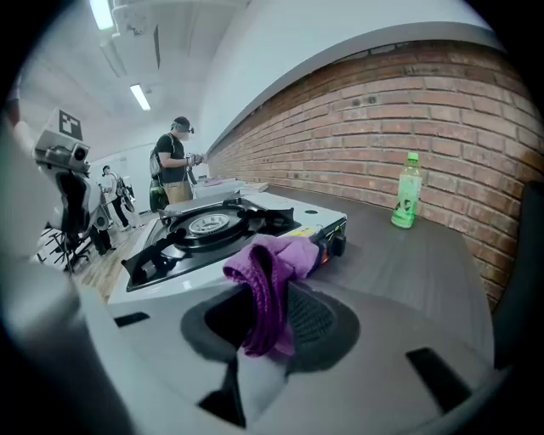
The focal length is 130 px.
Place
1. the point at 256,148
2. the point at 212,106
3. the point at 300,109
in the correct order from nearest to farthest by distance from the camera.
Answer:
the point at 300,109 → the point at 256,148 → the point at 212,106

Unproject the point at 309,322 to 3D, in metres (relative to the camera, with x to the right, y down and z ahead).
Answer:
(0.025, 0.067, 0.065)

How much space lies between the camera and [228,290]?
7.6cm

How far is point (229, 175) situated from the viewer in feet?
6.760

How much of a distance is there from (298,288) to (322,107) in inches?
31.18

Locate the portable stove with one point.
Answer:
[225,228]

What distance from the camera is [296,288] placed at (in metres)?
0.081

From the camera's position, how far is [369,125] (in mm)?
383

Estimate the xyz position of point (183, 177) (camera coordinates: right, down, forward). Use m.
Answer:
(-1.026, -0.450, 1.305)

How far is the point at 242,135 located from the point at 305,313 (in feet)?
5.377

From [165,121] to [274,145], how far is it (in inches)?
178.88

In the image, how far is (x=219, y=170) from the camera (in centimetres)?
260.6

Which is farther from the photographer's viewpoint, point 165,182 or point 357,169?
point 165,182

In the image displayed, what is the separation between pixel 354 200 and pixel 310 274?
1.674 feet

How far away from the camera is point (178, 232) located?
139mm

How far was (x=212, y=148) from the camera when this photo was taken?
2.540 metres

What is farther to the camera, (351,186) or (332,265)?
(351,186)

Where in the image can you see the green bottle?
[407,191]

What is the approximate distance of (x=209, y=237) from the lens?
0.482ft
